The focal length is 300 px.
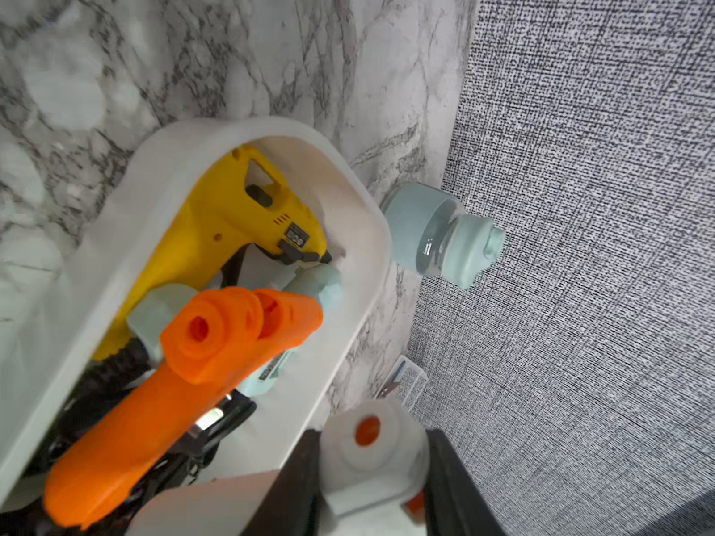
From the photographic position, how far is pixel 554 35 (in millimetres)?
298

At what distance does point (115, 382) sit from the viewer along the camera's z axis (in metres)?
0.135

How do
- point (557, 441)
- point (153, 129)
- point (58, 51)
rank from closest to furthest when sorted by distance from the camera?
point (58, 51), point (153, 129), point (557, 441)

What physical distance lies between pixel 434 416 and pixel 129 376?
0.652 metres

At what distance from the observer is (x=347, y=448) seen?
7.8cm

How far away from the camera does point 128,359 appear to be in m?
0.133

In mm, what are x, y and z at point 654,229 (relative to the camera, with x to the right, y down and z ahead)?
(319, -39, 310)

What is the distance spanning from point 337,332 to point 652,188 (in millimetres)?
350

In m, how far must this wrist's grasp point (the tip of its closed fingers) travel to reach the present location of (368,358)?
0.361

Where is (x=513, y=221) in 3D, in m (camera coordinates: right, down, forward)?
(0.209, -0.058, 0.394)

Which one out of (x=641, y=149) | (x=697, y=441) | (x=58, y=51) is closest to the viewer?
(x=58, y=51)

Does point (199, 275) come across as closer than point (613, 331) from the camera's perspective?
Yes

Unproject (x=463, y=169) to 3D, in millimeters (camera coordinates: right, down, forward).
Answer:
(142, -123, 399)

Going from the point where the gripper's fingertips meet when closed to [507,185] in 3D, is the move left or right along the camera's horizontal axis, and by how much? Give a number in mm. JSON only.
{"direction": "right", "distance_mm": 190}

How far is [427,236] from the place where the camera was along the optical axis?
0.884 feet

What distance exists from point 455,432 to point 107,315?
2.285ft

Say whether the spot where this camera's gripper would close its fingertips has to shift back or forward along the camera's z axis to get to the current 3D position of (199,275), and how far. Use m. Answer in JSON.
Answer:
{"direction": "forward", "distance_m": 0.058}

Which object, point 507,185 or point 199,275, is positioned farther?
point 507,185

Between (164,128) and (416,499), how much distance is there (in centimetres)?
15.6

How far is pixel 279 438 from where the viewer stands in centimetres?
22.7

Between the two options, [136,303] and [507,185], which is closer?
[136,303]

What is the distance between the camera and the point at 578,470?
0.479 metres

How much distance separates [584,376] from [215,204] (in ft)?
1.665

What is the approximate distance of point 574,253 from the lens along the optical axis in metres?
0.368

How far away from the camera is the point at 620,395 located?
1.283 feet

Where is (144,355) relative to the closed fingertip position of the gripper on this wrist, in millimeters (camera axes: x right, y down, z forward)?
(-97, -16, 40)

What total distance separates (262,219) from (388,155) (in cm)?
15.8
